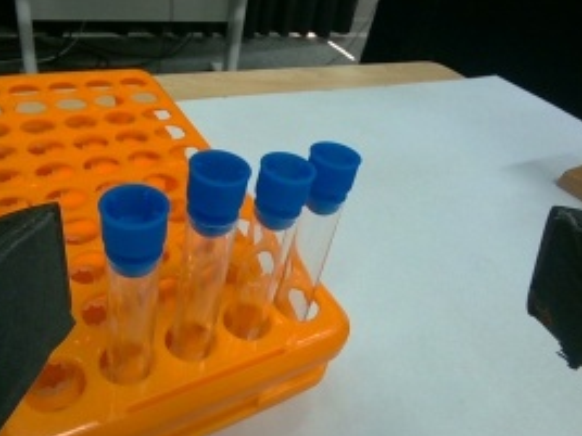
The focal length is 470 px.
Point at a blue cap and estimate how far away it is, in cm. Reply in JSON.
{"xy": [133, 204], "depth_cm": 11.4}
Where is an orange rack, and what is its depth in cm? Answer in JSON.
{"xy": [59, 135], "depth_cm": 25.1}
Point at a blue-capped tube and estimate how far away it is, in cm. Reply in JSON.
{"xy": [220, 170], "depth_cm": 12.5}
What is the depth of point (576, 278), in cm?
7.5
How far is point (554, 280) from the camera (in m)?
0.08
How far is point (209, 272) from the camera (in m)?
0.14
